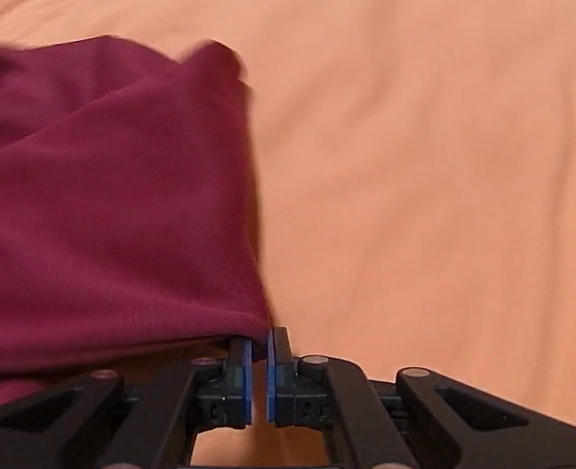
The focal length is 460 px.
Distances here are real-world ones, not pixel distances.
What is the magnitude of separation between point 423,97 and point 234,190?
117 millimetres

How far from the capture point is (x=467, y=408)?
79 millimetres

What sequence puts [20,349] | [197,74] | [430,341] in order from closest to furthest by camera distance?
1. [20,349]
2. [430,341]
3. [197,74]

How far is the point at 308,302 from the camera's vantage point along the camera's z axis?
0.187 metres

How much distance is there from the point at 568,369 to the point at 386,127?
5.54 inches

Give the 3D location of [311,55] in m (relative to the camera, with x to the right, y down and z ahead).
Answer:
(0.014, -0.102, 0.250)

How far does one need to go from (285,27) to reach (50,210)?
0.177m

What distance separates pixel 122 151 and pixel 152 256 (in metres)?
0.050

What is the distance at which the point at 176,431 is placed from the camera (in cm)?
7.0

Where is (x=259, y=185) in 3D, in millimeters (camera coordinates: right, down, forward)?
(-13, -22, 214)

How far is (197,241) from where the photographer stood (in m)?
0.158

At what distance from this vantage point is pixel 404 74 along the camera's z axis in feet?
0.778

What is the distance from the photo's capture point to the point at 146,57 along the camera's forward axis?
214mm

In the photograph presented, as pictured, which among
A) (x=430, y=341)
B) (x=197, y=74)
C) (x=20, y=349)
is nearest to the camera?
(x=20, y=349)

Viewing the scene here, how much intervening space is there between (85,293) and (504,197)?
0.181 meters

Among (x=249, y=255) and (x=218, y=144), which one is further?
(x=218, y=144)

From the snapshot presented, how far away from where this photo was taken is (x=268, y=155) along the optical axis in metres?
0.221

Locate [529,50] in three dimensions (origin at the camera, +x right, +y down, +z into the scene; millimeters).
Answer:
(146, -109, 235)

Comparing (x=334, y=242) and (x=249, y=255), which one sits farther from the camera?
(x=334, y=242)

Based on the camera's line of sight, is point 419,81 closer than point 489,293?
No

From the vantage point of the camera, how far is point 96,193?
0.566ft

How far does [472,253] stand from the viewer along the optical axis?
188 mm

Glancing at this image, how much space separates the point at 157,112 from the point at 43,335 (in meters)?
0.103
